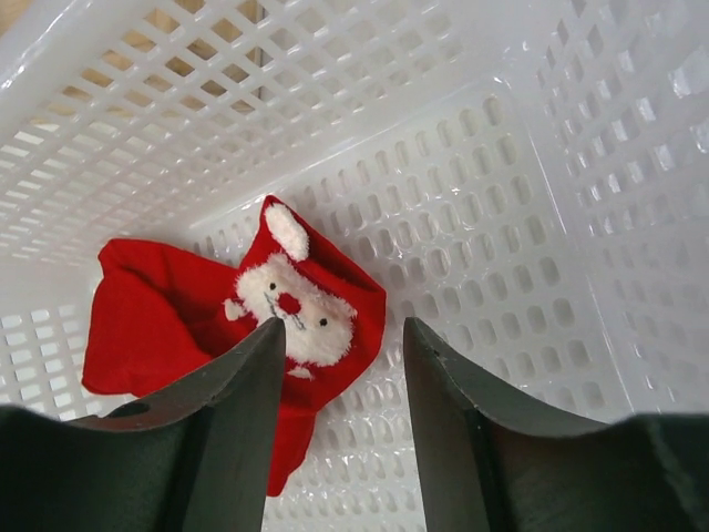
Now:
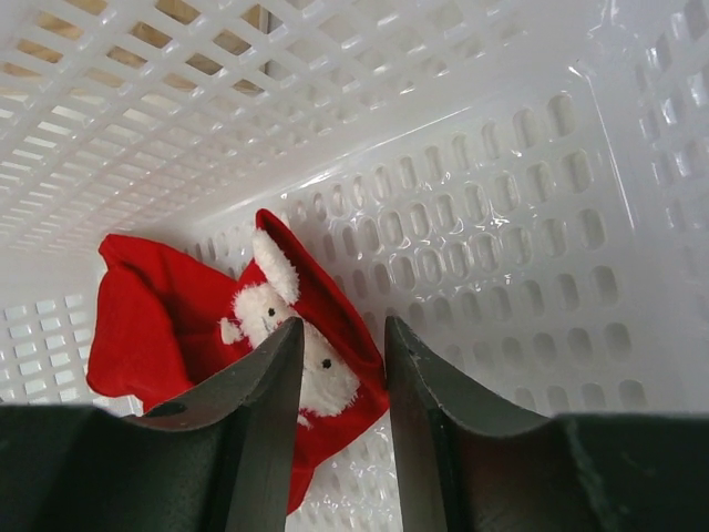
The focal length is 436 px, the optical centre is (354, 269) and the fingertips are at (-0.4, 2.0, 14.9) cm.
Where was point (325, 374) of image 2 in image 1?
[322, 330]
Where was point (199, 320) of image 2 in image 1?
[201, 309]
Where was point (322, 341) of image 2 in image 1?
[320, 305]
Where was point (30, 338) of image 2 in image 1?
[25, 346]
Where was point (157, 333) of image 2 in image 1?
[163, 321]
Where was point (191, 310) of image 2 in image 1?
[192, 301]
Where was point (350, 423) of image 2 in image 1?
[347, 370]
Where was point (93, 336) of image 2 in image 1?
[87, 341]
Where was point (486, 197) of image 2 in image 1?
[444, 175]
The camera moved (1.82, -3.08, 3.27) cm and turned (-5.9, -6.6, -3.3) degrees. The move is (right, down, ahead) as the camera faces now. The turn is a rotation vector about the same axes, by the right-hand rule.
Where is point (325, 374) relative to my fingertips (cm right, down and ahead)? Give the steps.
In image 1: (322, 330)
Lens distortion: small
Without the rotation = (322, 330) rotated by (5.9, 6.6, 3.3) degrees = (370, 284)
Parallax in y = 284 - 374 = -90 px
Pixels from centre = 284 - 269 = 15 px
Depth = (focal length · move down - pixels from centre · move ahead) / parallax = (436 · (-3.08) - 15 · 3.27) / (-90) = (-1342.88 - 49.05) / (-90) = -1391.93 / (-90) = 15.5 cm
Right of the camera = (x - centre x) · depth / focal length = (325 - 354) · 15.5 / 436 = -1.0 cm
Down from the camera = (y - centre y) · depth / focal length = (374 - 269) · 15.5 / 436 = 3.7 cm
Offset = (right, down, depth) - fingertips = (-1.0, 3.7, 15.5) - (-0.4, 2.0, 14.9) = (-0.6, 1.7, 0.6) cm
Would closing now pinch that exact spot? maybe
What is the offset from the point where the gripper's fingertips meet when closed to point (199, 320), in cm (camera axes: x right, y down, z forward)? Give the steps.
In image 1: (201, 309)
Lens distortion: small
Without the rotation = (201, 309) rotated by (5.9, 6.6, 3.3) degrees = (255, 256)
Parallax in y = 256 - 320 = -64 px
Pixels from centre = 256 - 269 = -13 px
Depth = (focal length · move down - pixels from centre · move ahead) / parallax = (436 · (-3.08) - (-13) · 3.27) / (-64) = (-1342.88 - (-42.51)) / (-64) = -1300.37 / (-64) = 20.3 cm
Right of the camera = (x - centre x) · depth / focal length = (199 - 354) · 20.3 / 436 = -7.2 cm
Down from the camera = (y - centre y) · depth / focal length = (320 - 269) · 20.3 / 436 = 2.4 cm
Offset = (right, down, depth) - fingertips = (-7.2, 2.4, 20.3) - (-0.4, 2.0, 14.9) = (-6.8, 0.4, 5.4) cm
Would closing now pinch that exact spot? no
